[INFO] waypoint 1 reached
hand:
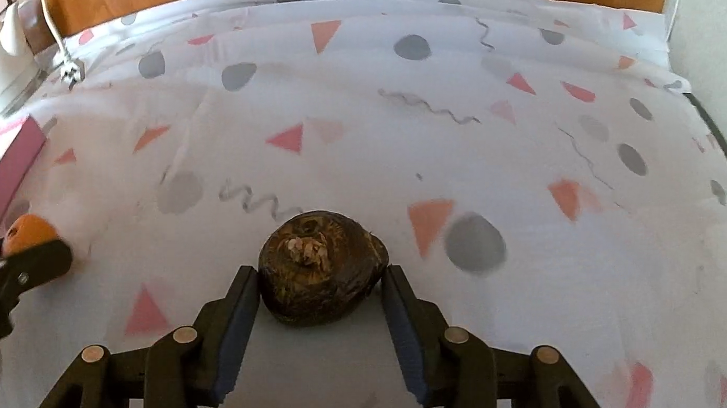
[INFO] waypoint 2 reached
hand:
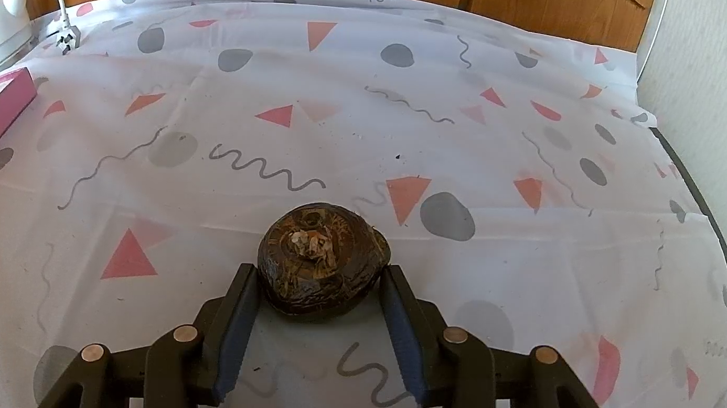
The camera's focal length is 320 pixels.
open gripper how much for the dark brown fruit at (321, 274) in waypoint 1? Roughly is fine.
4 centimeters
